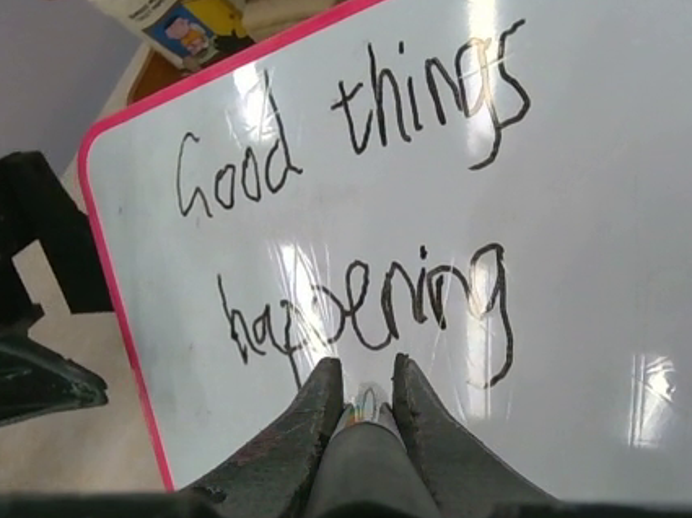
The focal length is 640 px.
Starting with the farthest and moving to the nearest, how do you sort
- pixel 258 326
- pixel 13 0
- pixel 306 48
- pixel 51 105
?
1. pixel 51 105
2. pixel 13 0
3. pixel 258 326
4. pixel 306 48

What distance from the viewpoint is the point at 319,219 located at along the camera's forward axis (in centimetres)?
26.8

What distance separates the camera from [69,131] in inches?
31.86

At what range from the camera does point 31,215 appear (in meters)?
0.386

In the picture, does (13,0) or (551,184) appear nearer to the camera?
(551,184)

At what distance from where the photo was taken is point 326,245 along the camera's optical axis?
0.270m

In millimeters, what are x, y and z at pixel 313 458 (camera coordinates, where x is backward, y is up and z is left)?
(-94, -29, 5)

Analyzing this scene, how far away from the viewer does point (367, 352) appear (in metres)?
0.276

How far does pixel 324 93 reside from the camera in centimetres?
25.4

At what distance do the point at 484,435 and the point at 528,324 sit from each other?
5.1 centimetres

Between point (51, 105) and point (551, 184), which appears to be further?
point (51, 105)

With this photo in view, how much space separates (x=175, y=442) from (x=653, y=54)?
29.1 centimetres

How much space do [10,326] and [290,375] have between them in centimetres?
18.4

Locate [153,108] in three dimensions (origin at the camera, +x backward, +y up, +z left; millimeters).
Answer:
(-301, 69, 88)

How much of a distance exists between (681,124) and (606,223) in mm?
40

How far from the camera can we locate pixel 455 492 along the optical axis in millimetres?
73

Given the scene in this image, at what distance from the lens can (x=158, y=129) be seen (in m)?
0.302

